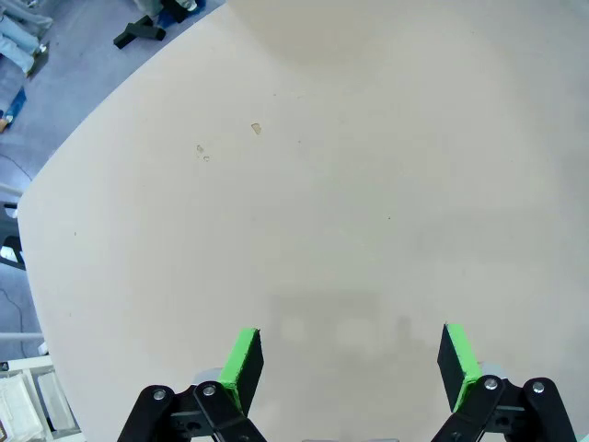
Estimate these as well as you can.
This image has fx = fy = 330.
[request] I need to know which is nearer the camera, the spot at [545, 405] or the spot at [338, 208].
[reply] spot at [545, 405]
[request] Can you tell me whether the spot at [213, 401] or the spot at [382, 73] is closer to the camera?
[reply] spot at [213, 401]
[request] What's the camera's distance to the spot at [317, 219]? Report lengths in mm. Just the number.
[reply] 254
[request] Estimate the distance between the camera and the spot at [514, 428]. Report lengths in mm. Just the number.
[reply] 74
